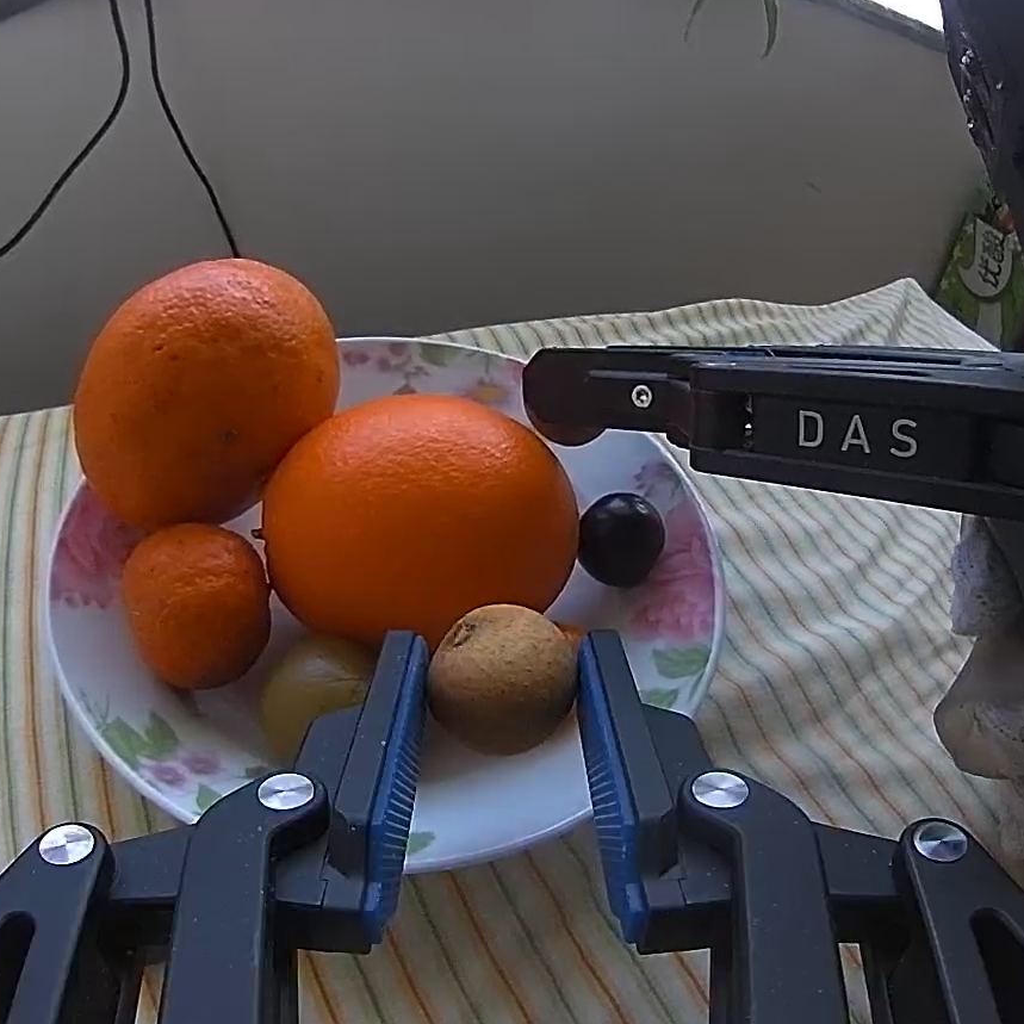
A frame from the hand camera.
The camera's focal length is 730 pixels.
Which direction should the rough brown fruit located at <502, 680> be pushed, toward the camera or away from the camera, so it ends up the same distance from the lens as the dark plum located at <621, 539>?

away from the camera

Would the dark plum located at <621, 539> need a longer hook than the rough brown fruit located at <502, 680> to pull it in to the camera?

yes

